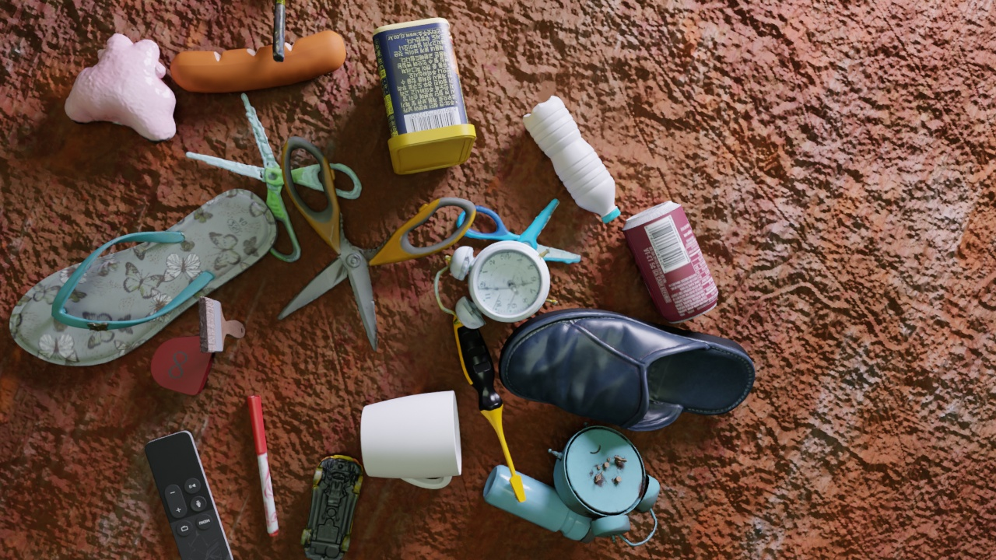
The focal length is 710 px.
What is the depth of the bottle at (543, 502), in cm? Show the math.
Opposite edges: (486, 480), (590, 526)
Physical size ~ 11.5 cm
Size in the image = sqrt((590 - 486)**2 + (526 - 480)**2) = 114 px
Depth = focal length * physical size / size in the image = 710 * 11.5 / 114 = 71.6 cm
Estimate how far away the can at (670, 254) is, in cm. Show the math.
Opposite edges: (647, 208), (694, 317)
Physical size ~ 12.0 cm
Size in the image = sqrt((694 - 647)**2 + (317 - 208)**2) = 119 px
Depth = focal length * physical size / size in the image = 710 * 12.0 / 119 = 71.6 cm
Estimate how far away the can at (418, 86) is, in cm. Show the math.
Opposite edges: (408, 21), (435, 169)
Physical size ~ 13.9 cm
Size in the image = sqrt((435 - 408)**2 + (169 - 21)**2) = 150 px
Depth = focal length * physical size / size in the image = 710 * 13.9 / 150 = 65.8 cm
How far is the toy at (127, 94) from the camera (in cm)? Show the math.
Opposite edges: (65, 101), (176, 101)
Physical size ~ 10.3 cm
Size in the image = 176 - 65 = 111 px
Depth = focal length * physical size / size in the image = 710 * 10.3 / 111 = 65.9 cm
